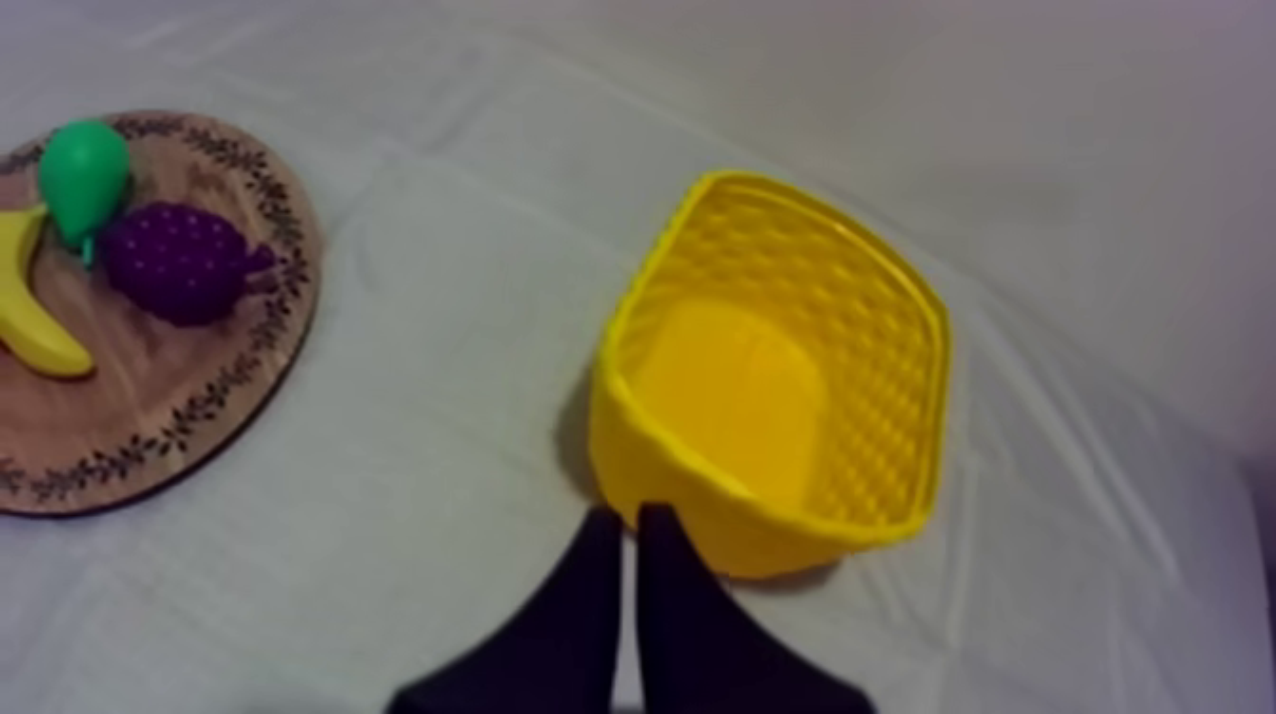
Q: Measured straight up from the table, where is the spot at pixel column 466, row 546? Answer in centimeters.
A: Its height is 0.0 cm.
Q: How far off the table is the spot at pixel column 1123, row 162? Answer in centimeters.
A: Its height is 17.6 cm.
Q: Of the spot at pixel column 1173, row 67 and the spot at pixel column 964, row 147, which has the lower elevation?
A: The spot at pixel column 964, row 147 is lower.
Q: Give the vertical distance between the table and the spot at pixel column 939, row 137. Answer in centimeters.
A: Its height is 9.5 cm.
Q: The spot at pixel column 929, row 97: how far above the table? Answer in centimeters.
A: It's 12.0 cm up.
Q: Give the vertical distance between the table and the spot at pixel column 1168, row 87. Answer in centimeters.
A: Its height is 25.4 cm.
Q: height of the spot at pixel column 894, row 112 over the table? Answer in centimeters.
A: It's 9.2 cm up.
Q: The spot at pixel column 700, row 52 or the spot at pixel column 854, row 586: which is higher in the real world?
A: It's the spot at pixel column 700, row 52.
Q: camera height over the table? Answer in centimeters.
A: It's 35.6 cm up.
